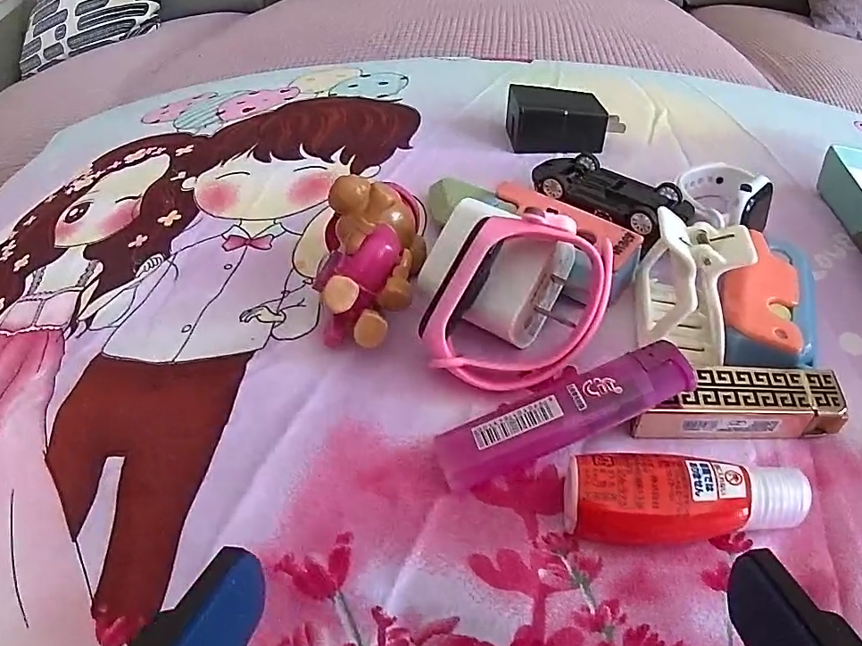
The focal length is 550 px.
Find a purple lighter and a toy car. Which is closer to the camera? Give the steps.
Purple lighter: at (567, 415), depth ≈ 15.7 cm
Toy car: at (607, 190), depth ≈ 22.3 cm
Depths: 15.7 < 22.3
Closer to the camera: purple lighter
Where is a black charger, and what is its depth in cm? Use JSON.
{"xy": [557, 119], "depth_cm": 26.7}
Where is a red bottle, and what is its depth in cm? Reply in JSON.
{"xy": [659, 510], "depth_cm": 14.0}
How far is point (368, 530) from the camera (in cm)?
15.1
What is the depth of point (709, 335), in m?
0.185
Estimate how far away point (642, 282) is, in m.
0.207
